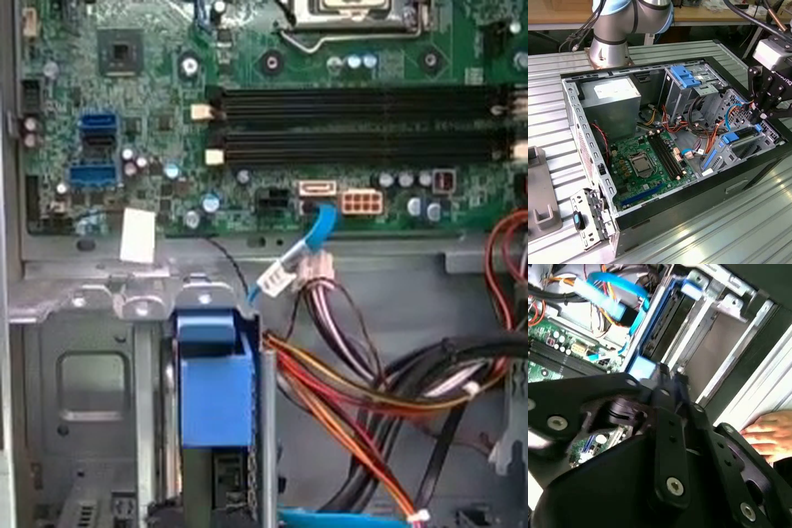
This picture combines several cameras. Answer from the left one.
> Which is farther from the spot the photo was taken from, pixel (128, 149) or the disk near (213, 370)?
Pixel (128, 149).
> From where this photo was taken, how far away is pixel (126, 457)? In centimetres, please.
37 centimetres.
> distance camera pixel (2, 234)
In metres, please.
0.19 metres.
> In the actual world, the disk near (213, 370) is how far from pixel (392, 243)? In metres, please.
0.19 metres.
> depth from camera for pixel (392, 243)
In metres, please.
0.38 metres.
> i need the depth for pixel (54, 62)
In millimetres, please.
335 millimetres.
